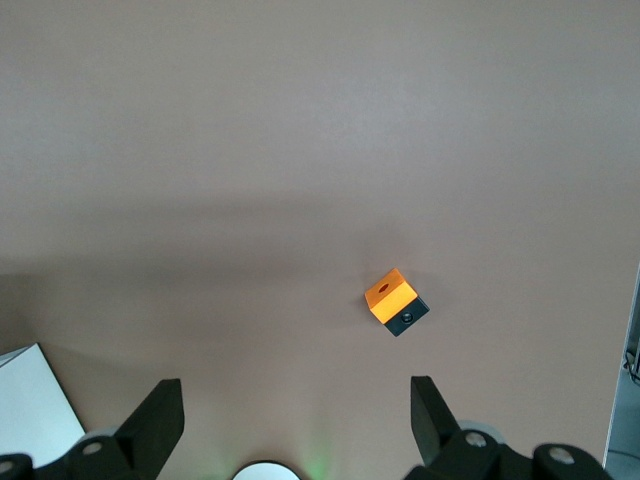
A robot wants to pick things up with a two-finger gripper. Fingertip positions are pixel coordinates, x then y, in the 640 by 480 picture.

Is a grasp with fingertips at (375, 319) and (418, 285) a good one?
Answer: Yes

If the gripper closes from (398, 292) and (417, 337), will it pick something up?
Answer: No

